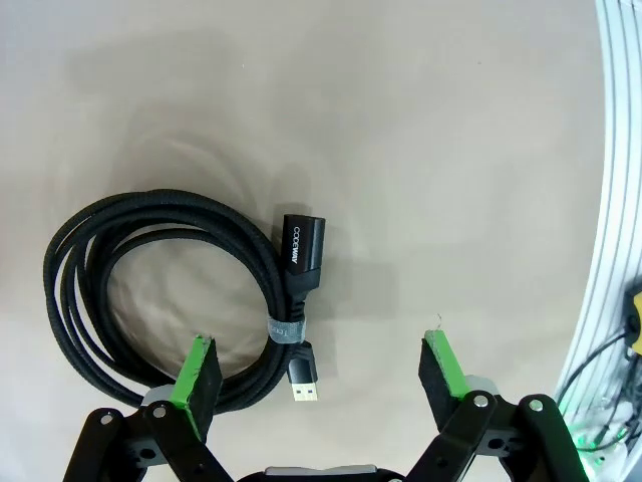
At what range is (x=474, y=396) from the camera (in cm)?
9.5

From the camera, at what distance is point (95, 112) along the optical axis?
0.465ft

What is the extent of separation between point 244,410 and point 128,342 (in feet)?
0.256

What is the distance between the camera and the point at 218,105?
14.5cm

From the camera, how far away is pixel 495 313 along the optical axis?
0.183 m

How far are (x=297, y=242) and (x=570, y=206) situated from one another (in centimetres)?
14.8

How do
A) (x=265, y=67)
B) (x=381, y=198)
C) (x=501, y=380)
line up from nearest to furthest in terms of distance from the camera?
1. (x=265, y=67)
2. (x=381, y=198)
3. (x=501, y=380)

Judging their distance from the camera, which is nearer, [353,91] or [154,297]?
[353,91]

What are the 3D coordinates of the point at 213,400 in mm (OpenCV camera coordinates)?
(-41, 58, 127)

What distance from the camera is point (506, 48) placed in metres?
0.139

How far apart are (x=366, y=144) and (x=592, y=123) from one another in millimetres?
130

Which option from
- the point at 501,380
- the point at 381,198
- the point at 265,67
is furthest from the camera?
the point at 501,380

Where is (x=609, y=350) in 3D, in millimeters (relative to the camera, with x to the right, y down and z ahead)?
(417, 149, 391)

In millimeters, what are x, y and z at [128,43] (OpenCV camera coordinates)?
(-88, -94, 132)

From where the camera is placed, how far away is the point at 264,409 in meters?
0.198

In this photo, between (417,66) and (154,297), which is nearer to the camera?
(417,66)

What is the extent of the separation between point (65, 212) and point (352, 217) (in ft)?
0.483

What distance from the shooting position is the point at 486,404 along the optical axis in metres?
0.091

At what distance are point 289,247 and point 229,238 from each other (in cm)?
2.5

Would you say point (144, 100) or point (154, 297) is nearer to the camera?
point (144, 100)

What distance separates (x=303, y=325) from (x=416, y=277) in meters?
0.061

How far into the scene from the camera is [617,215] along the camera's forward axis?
0.324 m

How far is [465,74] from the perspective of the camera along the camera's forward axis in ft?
0.470
